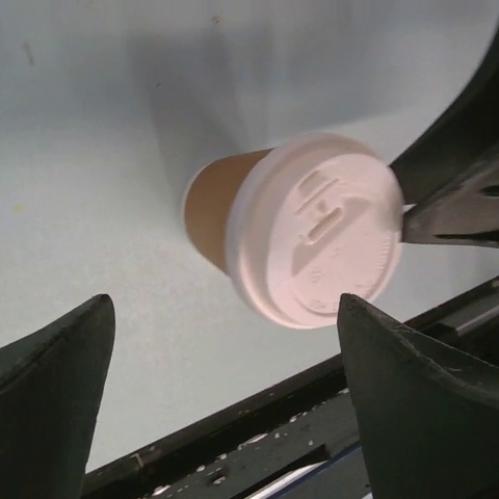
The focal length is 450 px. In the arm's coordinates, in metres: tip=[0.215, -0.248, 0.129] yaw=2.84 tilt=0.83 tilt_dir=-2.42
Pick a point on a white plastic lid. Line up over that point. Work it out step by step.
White plastic lid: pixel (314, 220)
Spot straight below the gripper: (119, 245)
Error right in the picture: about 0.052 m
Error up in the picture: about 0.022 m
Picture right, in the arm's axes = (cos(yaw), sin(yaw)) = (cos(2.84), sin(2.84)) = (-0.955, 0.297)
Picture up, in the arm's axes = (-sin(yaw), cos(yaw)) = (-0.297, -0.955)
Move = error right * picture right + error up * picture up = 0.052 * (-0.955, 0.297) + 0.022 * (-0.297, -0.955) = (-0.056, -0.006) m
New position = tip + move = (0.215, -0.248) + (-0.056, -0.006) = (0.159, -0.254) m
Length of the move = sqrt((-0.056)^2 + (-0.006)^2) = 0.056 m
Lined up before moving (within 0.02 m)? 0.056 >= 0.02, so no
